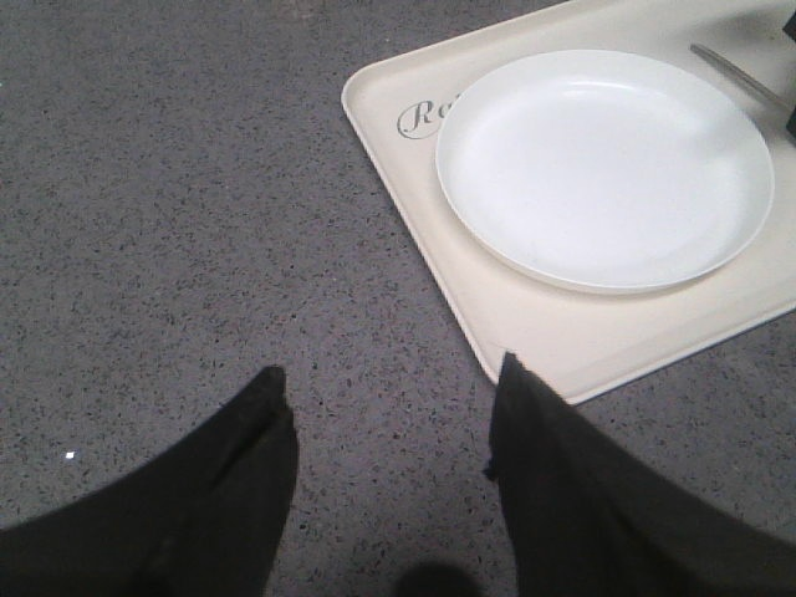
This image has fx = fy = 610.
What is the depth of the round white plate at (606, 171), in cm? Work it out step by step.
True span ≈ 18.2 cm
Edge pixels: (437, 162), (772, 180)
Span in the image = √((772 - 437)² + (180 - 162)²) = 335 px
Depth = focal length · true span / span in the image = 610 · 18.2 / 335 = 33.1 cm
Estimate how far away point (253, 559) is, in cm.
9.2
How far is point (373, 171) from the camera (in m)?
0.378
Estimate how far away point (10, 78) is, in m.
0.456
